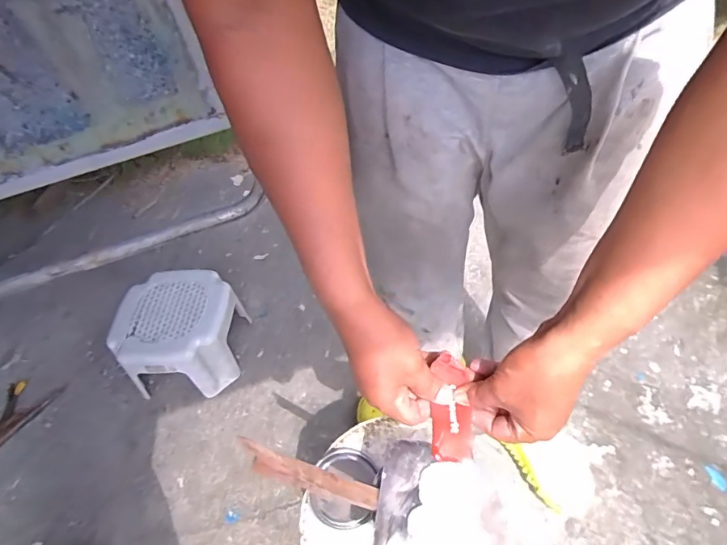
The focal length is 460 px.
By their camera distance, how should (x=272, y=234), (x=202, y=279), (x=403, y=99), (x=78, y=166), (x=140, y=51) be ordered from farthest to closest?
1. (x=272, y=234)
2. (x=202, y=279)
3. (x=78, y=166)
4. (x=140, y=51)
5. (x=403, y=99)

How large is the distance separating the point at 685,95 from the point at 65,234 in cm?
181.6

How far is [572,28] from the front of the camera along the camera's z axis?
1.175 ft

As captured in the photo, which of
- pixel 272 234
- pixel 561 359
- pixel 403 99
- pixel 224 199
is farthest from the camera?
pixel 224 199

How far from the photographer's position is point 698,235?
28.9 centimetres

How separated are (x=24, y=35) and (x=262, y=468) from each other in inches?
22.29

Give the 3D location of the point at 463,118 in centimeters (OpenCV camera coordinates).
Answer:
(10.9, -16.7, 49.6)

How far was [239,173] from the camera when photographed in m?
1.784

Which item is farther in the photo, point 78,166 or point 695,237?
point 78,166

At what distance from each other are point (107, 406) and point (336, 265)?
3.331ft

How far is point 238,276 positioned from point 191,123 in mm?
763

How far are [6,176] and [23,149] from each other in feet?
0.165

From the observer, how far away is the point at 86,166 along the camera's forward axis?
688 mm

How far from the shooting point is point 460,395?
426 mm

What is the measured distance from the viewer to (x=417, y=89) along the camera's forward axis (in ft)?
1.552

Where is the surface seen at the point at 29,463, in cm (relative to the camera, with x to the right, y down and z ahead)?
(-76.3, 43.7, 105.3)

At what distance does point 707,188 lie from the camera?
0.281 metres

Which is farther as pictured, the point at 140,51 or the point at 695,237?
the point at 140,51

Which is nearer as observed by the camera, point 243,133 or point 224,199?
point 243,133

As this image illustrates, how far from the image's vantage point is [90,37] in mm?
572

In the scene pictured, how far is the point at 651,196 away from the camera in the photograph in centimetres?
31.0

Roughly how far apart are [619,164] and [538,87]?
0.124 m

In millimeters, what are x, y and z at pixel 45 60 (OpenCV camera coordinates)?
(-393, -262, 570)
